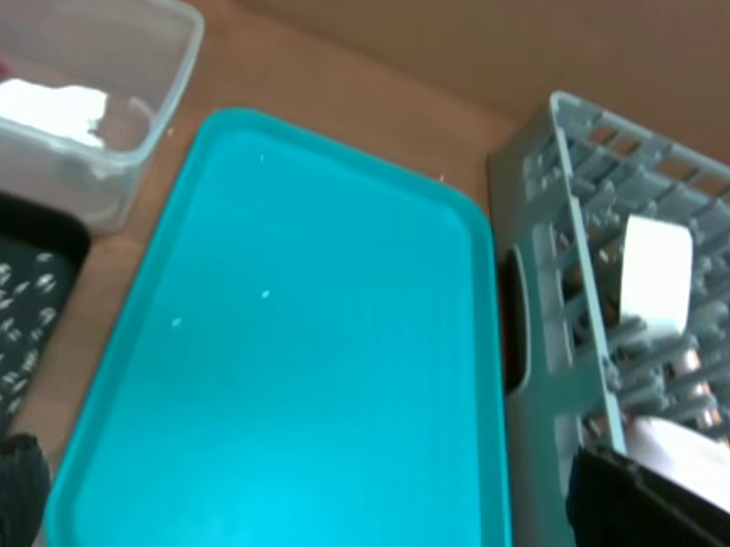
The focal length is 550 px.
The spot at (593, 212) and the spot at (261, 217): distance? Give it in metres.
0.404 m
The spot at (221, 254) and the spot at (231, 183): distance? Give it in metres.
0.078 m
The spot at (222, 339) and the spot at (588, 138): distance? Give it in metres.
0.473 m
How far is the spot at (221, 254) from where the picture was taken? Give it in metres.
0.434 m
